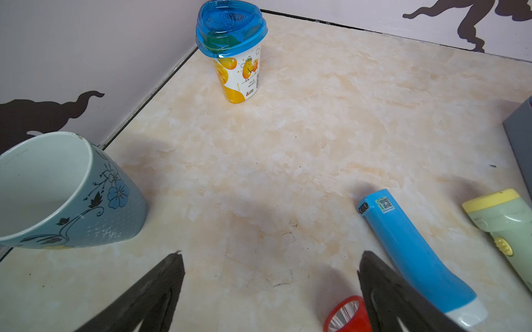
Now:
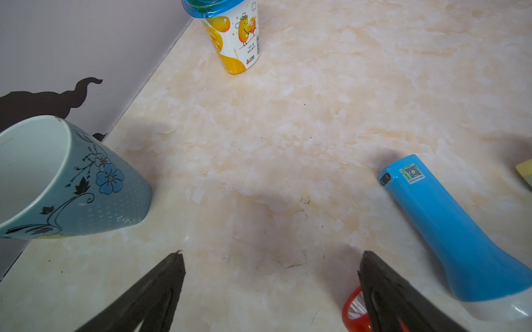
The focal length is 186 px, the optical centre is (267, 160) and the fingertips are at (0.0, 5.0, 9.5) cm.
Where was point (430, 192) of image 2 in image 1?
[398, 221]
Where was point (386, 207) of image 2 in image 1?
[362, 233]
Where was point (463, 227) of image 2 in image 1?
[422, 253]
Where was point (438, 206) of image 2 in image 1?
[404, 234]
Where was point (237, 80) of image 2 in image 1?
[236, 108]
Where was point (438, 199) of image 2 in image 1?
[404, 228]
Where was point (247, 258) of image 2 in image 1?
[238, 276]
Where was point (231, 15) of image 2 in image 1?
[239, 57]
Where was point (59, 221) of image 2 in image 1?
[69, 232]
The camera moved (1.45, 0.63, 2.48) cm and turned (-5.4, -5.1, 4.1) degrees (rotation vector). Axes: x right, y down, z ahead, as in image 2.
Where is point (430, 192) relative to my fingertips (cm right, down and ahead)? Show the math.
Same point in image 1: (398, 221)
Lens distortion: small
Without the rotation = (398, 221) rotated by (5.4, 5.1, -4.1) degrees = (424, 195)
Parallax in x = 424 − 430 = -6 px, too small to triangulate
Estimated depth ≈ 15.8 cm
Right of the camera = (x − centre x) × depth / focal length = (430 − 267) × 15.8 / 186 = 13.8 cm
Down from the camera = (y − centre y) × depth / focal length = (192 − 160) × 15.8 / 186 = 2.7 cm
From the fingertips = (right, down, depth) − fingertips = (13.8, 2.7, 15.8) − (0.0, 5.0, 9.5) = (13.8, -2.3, 6.3) cm
If I closed now, would that point be between the fingertips? no
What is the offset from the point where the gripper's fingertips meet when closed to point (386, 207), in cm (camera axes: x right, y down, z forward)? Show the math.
Same point in image 1: (362, 233)
Lens distortion: small
Without the rotation = (362, 233) rotated by (5.4, 5.1, -4.1) degrees = (385, 209)
Parallax in y = 209 − 207 = 2 px, too small to triangulate
Estimated depth ≈ 18.4 cm
Right of the camera ≈ 11.7 cm
Down from the camera ≈ 4.4 cm
From the fingertips = (right, down, depth) − fingertips = (11.7, 4.4, 18.4) − (0.0, 5.0, 9.5) = (11.7, -0.6, 8.9) cm
If I closed now, would that point be between the fingertips? no
